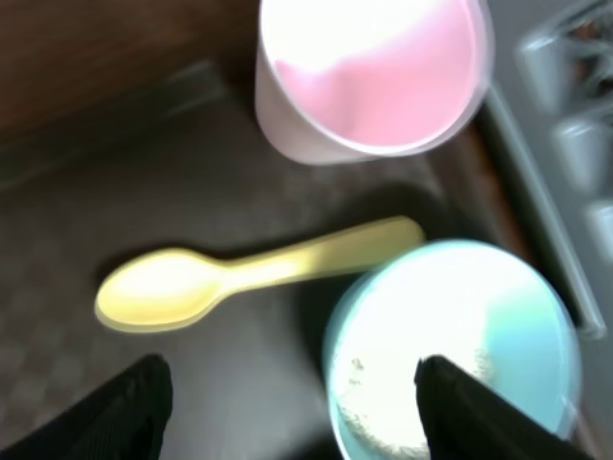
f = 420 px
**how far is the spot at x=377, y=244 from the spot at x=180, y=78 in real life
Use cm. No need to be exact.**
13

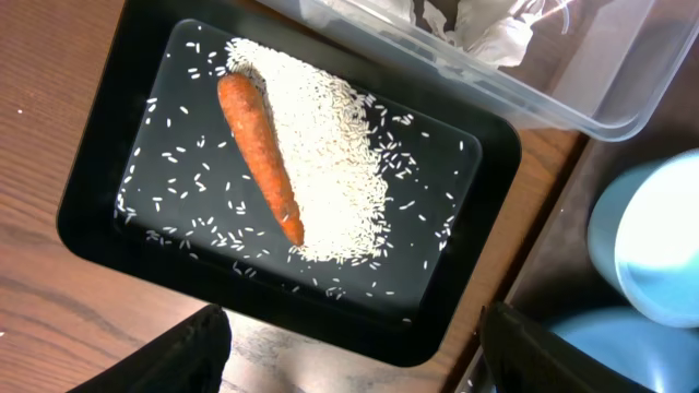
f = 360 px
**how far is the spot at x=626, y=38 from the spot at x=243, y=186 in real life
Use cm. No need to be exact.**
27

